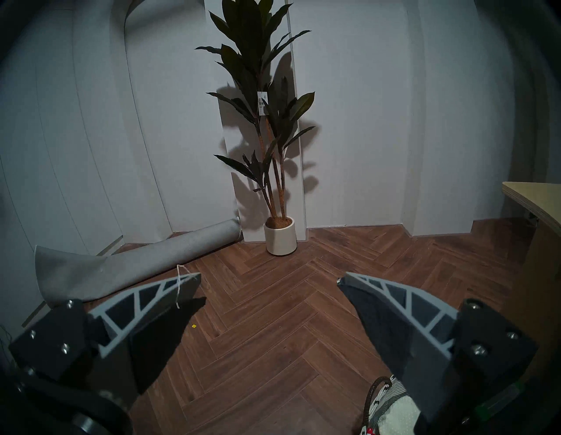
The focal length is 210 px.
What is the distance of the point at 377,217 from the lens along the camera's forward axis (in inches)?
66.48

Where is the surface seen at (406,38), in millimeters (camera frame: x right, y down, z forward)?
(855, -1164, 1130)

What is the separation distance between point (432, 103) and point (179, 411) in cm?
198.4

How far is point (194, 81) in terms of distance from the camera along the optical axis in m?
1.432

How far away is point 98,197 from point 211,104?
1256 mm

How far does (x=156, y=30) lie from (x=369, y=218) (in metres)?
2.206

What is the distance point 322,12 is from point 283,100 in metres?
0.693

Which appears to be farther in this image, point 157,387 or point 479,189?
point 479,189

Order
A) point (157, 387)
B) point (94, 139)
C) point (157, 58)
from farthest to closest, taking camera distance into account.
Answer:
point (94, 139) > point (157, 58) > point (157, 387)

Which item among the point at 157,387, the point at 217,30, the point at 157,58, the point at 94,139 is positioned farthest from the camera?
the point at 94,139

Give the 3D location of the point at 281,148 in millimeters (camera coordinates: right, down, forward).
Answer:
(31, -426, 1323)

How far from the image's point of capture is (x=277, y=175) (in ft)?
4.462

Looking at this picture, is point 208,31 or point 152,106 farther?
point 152,106

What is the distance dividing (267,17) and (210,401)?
1.685m

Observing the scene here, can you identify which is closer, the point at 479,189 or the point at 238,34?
the point at 238,34

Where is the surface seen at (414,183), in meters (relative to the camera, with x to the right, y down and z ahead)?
(0.972, -0.231, 1.409)

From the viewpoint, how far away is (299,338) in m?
0.896

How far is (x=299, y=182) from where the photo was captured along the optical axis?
4.836 feet

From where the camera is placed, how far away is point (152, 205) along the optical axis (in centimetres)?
178.6

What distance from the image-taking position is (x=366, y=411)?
35.6cm

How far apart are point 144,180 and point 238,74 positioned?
1.205 meters

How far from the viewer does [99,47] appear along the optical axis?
3.886 feet

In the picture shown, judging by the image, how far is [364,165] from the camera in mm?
1539
